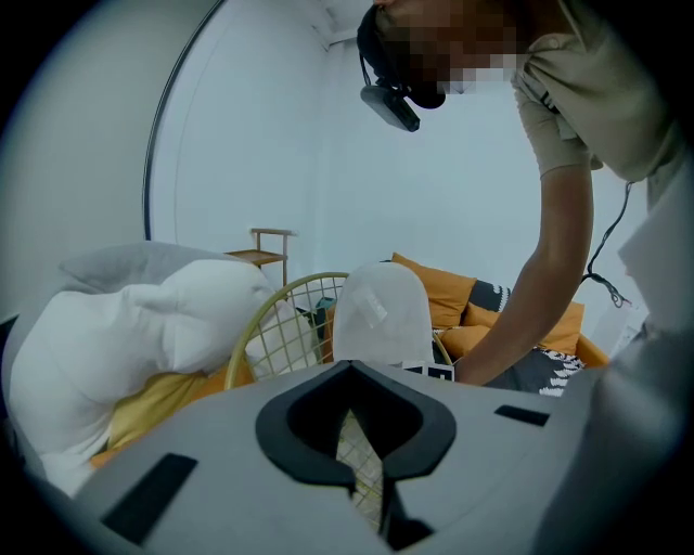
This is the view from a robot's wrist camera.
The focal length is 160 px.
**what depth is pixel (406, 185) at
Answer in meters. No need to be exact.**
about 0.95 m

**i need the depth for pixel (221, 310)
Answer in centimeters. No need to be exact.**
about 24 cm

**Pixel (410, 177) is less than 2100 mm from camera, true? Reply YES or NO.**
YES

